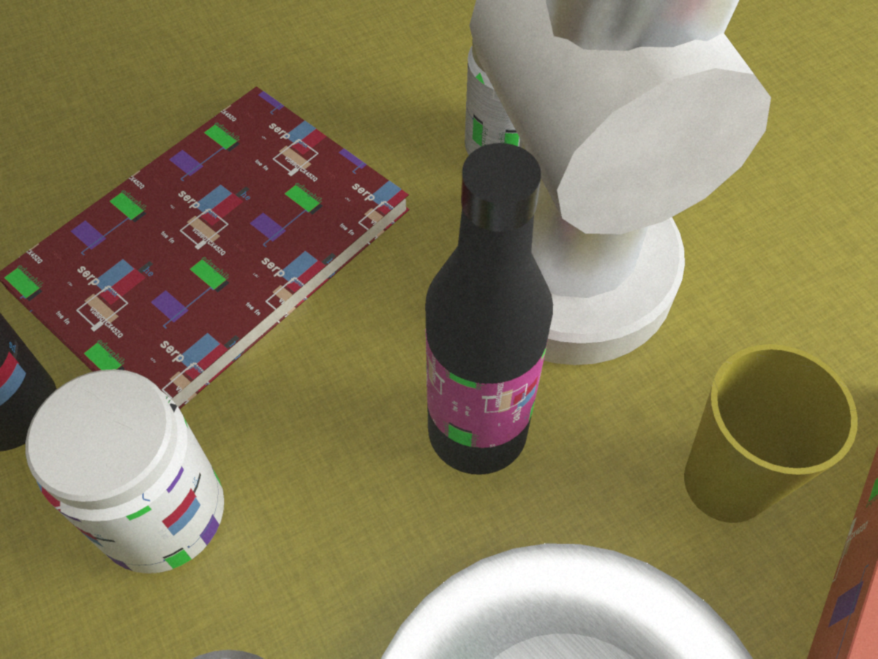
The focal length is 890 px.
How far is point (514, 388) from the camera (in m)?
0.433
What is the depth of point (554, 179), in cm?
40.8
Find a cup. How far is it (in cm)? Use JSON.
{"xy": [772, 425], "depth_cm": 49.5}
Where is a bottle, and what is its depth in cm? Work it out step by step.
Location: (488, 317)
Endpoints: (425, 308), (552, 308)
Size in pixels = 552 - 425 = 127 px
Real size ≈ 5.8 cm
Depth = focal length * real size / size in pixels = 890 * 5.8 / 127 = 40.6 cm
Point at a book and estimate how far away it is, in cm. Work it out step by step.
Location: (205, 247)
Endpoints: (74, 354), (325, 135)
Size in pixels = sqrt((325 - 74)^2 + (354 - 135)^2) = 333 px
Real size ≈ 22.6 cm
Depth = focal length * real size / size in pixels = 890 * 22.6 / 333 = 60.4 cm
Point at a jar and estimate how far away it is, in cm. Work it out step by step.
Location: (125, 470)
Endpoints: (74, 524), (182, 416)
Size in pixels = sqrt((182 - 74)^2 + (524 - 416)^2) = 153 px
Real size ≈ 6.9 cm
Depth = focal length * real size / size in pixels = 890 * 6.9 / 153 = 40.1 cm
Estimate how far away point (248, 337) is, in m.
0.558
